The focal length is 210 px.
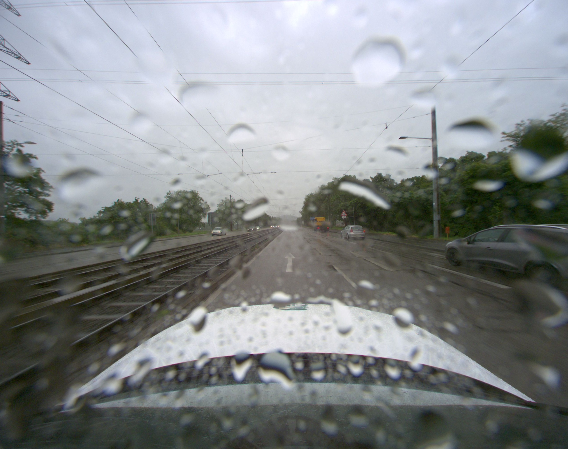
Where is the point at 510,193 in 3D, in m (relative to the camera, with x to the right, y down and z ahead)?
(11.12, -1.48, 10.61)

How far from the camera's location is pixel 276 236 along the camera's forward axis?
2677 cm

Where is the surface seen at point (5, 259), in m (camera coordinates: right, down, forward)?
(-18.01, 2.29, 13.55)

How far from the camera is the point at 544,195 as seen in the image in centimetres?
924

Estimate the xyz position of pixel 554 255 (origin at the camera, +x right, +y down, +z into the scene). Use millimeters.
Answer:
(5867, 706, 4674)

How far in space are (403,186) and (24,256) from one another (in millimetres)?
50650

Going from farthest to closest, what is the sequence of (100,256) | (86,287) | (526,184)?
(100,256) → (526,184) → (86,287)

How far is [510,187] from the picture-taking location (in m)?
10.6

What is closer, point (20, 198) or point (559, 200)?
point (559, 200)

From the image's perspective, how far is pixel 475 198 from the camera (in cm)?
1268

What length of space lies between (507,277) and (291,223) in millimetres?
50803

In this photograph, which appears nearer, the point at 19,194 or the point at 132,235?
the point at 19,194

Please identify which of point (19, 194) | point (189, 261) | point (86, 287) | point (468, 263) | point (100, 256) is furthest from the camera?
point (19, 194)

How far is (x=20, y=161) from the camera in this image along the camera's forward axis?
60.5 feet

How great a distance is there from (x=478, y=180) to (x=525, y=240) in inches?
299

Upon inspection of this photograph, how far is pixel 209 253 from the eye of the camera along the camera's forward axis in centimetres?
1266

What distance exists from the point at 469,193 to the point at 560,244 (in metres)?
10.5

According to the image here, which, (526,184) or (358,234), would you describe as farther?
(358,234)

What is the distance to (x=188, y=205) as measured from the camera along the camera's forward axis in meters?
76.8

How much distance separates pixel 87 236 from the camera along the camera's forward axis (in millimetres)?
23385

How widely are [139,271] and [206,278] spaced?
11.8ft

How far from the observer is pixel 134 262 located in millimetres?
10111

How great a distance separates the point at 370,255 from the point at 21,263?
60.1 ft
